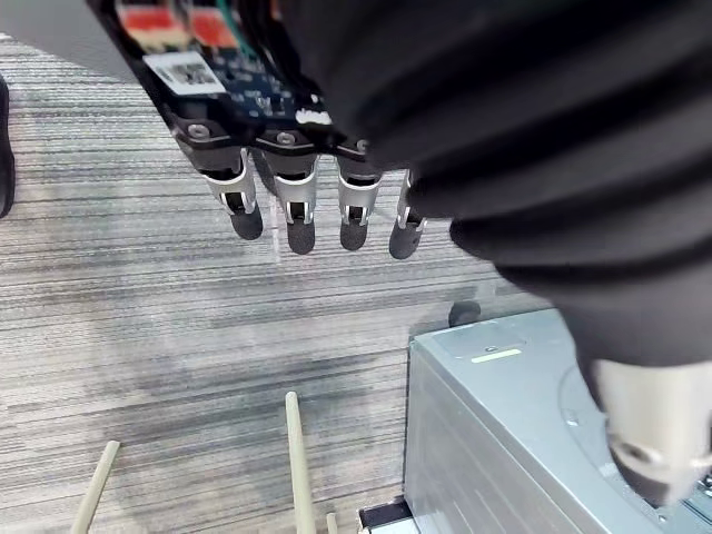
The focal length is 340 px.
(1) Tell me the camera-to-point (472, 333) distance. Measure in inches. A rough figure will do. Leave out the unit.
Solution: 26
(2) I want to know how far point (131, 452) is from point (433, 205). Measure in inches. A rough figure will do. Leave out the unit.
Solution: 34
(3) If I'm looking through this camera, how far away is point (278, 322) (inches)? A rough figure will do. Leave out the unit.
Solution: 26
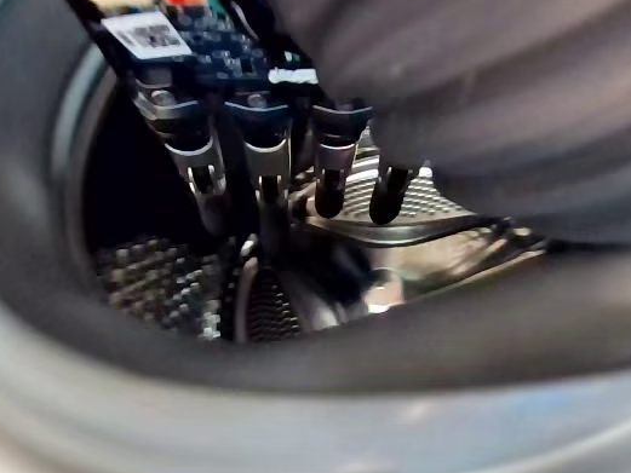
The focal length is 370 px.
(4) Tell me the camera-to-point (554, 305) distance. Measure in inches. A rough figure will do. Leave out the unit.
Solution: 2
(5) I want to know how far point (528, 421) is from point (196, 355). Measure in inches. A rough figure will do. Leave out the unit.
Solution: 2
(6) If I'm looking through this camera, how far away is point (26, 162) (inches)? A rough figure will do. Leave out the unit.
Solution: 3
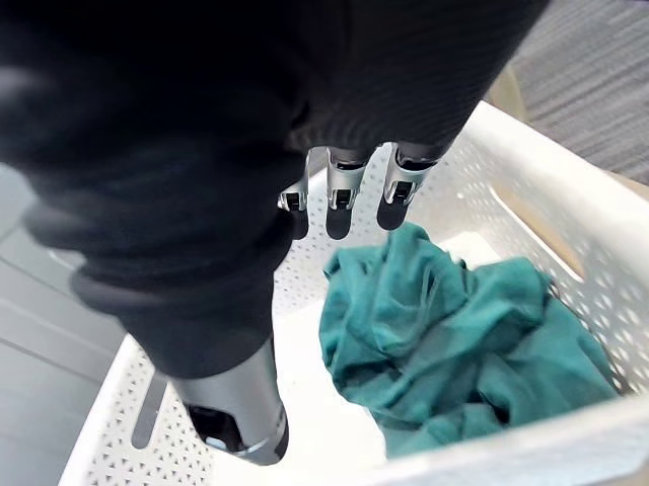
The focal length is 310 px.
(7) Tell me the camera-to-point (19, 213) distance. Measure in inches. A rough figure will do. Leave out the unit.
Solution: 18
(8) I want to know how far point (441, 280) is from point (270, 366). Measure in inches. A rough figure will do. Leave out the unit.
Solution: 8
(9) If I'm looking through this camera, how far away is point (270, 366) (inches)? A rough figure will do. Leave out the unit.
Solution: 3
